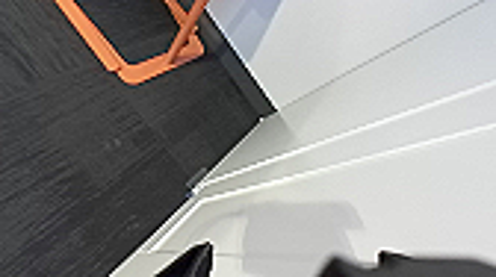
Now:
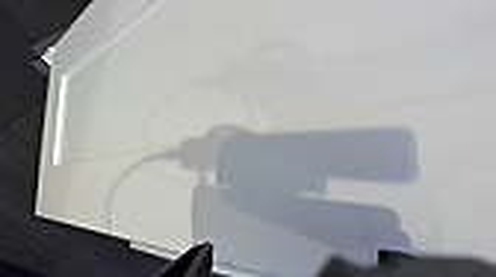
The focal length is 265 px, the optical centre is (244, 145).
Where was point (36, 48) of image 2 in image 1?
[189, 184]
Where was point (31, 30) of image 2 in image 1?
[187, 170]
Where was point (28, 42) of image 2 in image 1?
[185, 178]
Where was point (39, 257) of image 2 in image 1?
out of view
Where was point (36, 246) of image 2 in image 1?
out of view
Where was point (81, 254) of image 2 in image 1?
out of view
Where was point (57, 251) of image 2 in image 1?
out of view
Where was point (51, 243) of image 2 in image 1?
out of view
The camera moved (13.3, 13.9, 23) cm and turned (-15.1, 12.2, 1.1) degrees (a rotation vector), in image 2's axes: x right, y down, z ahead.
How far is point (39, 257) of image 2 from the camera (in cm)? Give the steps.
In image 1: out of view, so can't triangulate
Depth ≈ 63.4 cm
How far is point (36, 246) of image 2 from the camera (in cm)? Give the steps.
In image 1: out of view, so can't triangulate
Depth ≈ 63.2 cm
